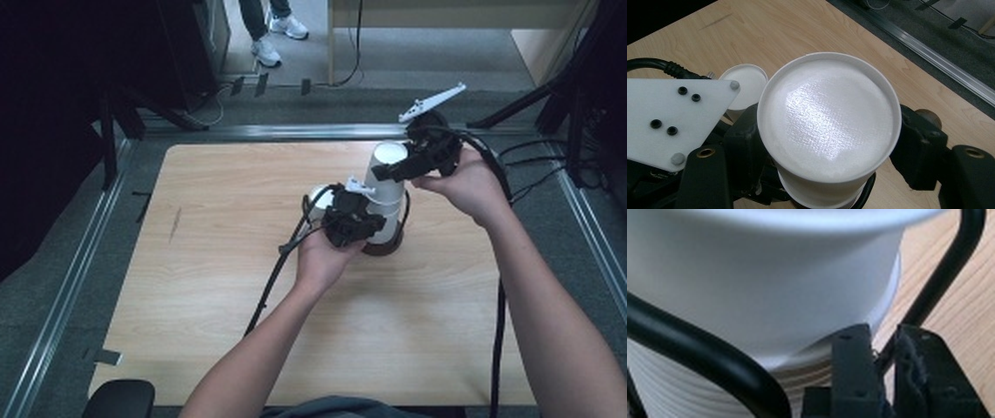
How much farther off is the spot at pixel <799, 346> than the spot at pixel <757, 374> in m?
0.021
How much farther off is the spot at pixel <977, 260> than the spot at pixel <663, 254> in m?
0.202
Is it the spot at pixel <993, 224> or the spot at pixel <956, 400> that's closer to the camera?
spot at pixel <956, 400>
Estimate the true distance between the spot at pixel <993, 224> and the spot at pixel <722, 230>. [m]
0.274
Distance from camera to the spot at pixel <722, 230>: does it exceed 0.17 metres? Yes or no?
no
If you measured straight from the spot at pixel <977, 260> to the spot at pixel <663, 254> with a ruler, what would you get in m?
0.241
